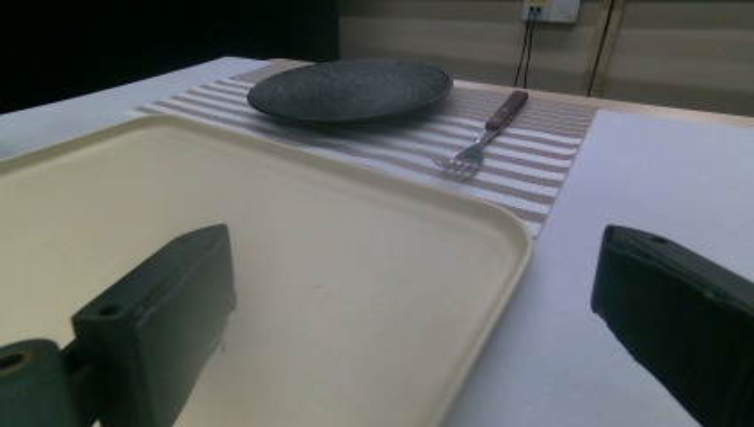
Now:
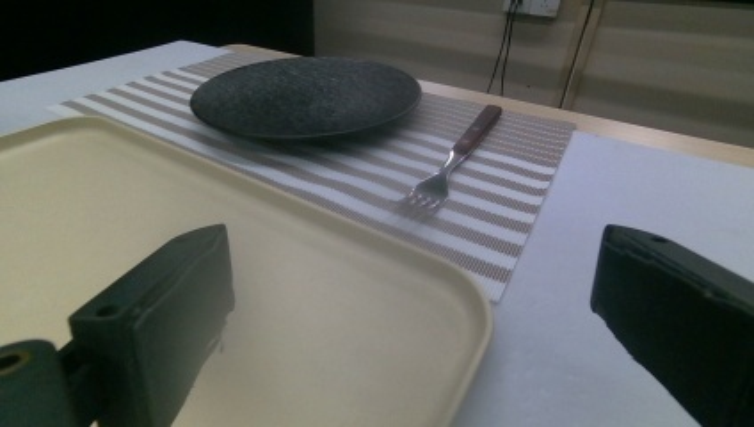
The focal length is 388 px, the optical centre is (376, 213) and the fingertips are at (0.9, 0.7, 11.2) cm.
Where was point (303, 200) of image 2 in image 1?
[357, 166]
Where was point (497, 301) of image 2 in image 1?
[535, 236]
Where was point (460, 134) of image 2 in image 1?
[490, 116]
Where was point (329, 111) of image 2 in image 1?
[369, 102]
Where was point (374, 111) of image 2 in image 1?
[410, 100]
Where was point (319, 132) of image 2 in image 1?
[362, 115]
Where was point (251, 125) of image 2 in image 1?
[302, 114]
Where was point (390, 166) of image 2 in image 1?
[429, 143]
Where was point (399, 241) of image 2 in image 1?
[444, 191]
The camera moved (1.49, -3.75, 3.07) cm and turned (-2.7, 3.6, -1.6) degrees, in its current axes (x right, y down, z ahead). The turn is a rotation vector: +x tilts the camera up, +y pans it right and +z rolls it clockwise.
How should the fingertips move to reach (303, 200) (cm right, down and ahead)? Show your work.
In image 1: (357, 166)
Lens distortion: small
Without the rotation = (357, 166) rotated by (2.7, -3.6, 1.6) degrees = (334, 146)
Parallax in y = 146 − 200 = -54 px
Pixels from centre = 146 − 213 = -67 px
Depth = (focal length × move down − pixels from centre × move ahead) ÷ parallax = (388 × (-3.75) − (-67) × 3.07) ÷ (-54) = (-1455 − (-205.69)) ÷ (-54) = -1249.31 ÷ (-54) = 23.1 cm
Right of the camera = (x − centre x) × depth ÷ focal length = (303 − 376) × 23.1 ÷ 388 = -4.3 cm
Down from the camera = (y − centre y) × depth ÷ focal length = (200 − 213) × 23.1 ÷ 388 = -0.8 cm
From the fingertips = (right, down, depth) − fingertips = (-4.3, -0.8, 23.1) − (0.9, 0.7, 11.2) = (-5.2, -1.5, 11.9) cm
Would closing now pinch that exact spot? no
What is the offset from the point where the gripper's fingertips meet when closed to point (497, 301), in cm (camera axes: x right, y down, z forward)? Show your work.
In image 1: (535, 236)
Lens distortion: small
Without the rotation = (535, 236) rotated by (2.7, -3.6, 1.6) degrees = (507, 221)
Parallax in y = 221 − 301 = -80 px
Pixels from centre = 221 − 213 = 8 px
Depth = (focal length × move down − pixels from centre × move ahead) ÷ parallax = (388 × (-3.75) − 8 × 3.07) ÷ (-80) = (-1455 − 24.56) ÷ (-80) = -1479.56 ÷ (-80) = 18.5 cm
Right of the camera = (x − centre x) × depth ÷ focal length = (497 − 376) × 18.5 ÷ 388 = 5.8 cm
Down from the camera = (y − centre y) × depth ÷ focal length = (301 − 213) × 18.5 ÷ 388 = 4.2 cm
From the fingertips = (right, down, depth) − fingertips = (5.8, 4.2, 18.5) − (0.9, 0.7, 11.2) = (4.9, 3.5, 7.3) cm
Would closing now pinch that exact spot? no
